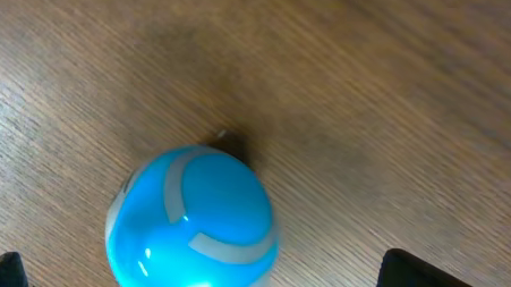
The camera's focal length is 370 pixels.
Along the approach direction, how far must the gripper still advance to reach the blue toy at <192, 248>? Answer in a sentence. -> Only counting the approach direction, the blue toy at <192, 248> is forward of the fingertip plane by 0.008 metres.
